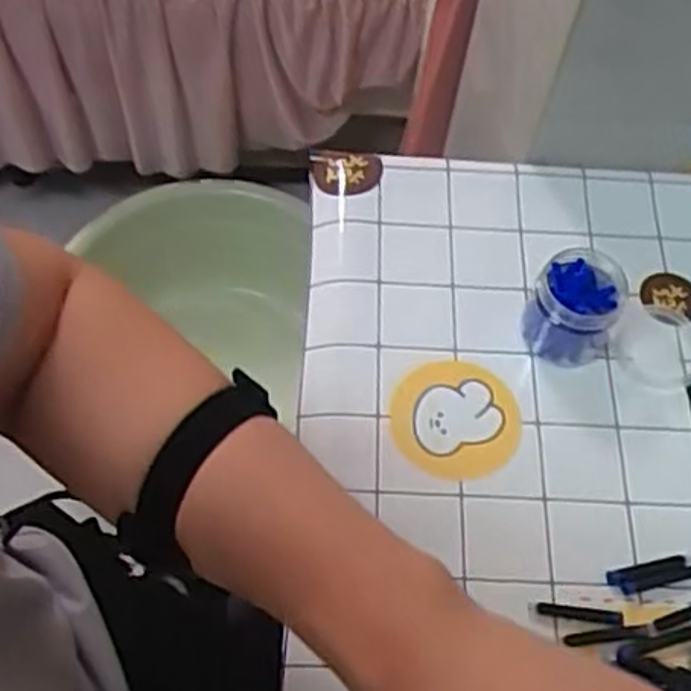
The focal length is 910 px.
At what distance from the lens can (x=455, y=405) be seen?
55.2cm

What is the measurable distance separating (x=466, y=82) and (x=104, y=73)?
487 mm

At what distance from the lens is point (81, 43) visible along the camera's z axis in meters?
1.158

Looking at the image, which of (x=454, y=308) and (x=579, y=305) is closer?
(x=579, y=305)

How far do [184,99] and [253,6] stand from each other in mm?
209

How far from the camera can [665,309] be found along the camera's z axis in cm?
59.4

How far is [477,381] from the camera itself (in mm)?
561

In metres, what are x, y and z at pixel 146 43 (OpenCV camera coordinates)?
(-0.252, -0.384, 1.144)

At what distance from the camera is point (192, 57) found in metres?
1.162

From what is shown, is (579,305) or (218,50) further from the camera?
(218,50)

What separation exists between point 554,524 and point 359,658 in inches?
8.95

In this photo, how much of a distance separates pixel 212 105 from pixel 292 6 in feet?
0.751

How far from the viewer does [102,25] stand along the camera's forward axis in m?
1.124

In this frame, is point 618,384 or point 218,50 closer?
point 618,384

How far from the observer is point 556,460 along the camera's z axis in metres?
0.542

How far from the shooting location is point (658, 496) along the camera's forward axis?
1.757 feet

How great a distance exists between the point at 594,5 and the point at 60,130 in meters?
0.928

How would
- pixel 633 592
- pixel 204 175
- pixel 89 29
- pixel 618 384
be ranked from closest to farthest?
pixel 633 592 < pixel 618 384 < pixel 89 29 < pixel 204 175

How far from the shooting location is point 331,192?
622 mm

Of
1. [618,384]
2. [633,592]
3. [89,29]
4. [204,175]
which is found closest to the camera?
[633,592]

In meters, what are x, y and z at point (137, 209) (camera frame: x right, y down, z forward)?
(-0.299, -0.196, 1.301)

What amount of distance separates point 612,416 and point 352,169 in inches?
9.42

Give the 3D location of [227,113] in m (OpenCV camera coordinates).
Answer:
(-0.165, -0.324, 1.260)
